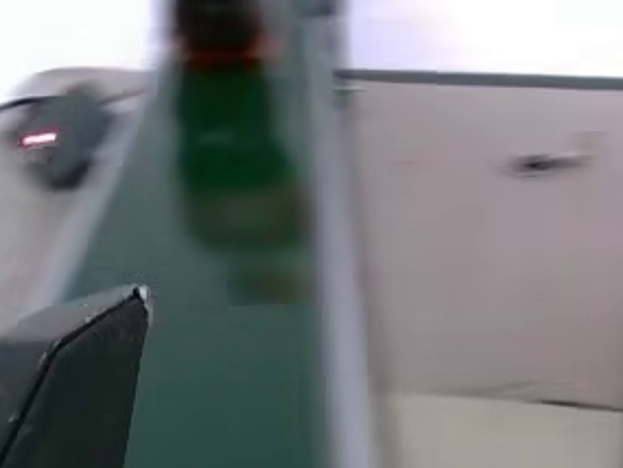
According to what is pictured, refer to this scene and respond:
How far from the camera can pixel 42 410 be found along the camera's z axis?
7.2 cm

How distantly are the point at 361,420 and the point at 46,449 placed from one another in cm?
14.1

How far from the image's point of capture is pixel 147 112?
411 millimetres

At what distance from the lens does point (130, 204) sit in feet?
1.06

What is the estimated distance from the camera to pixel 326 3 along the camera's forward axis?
2.023ft

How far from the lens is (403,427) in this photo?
315 mm

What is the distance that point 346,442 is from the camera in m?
0.20

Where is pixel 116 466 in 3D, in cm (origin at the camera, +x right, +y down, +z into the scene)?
(-2.0, 2.4, 8.8)

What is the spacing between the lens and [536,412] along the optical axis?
1.044 feet

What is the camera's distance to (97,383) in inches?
3.33

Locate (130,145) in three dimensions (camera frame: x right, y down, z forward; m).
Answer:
(-0.076, -0.037, 0.375)

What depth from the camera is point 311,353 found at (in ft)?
0.76

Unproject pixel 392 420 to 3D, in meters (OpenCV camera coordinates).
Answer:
(0.030, 0.070, 0.320)
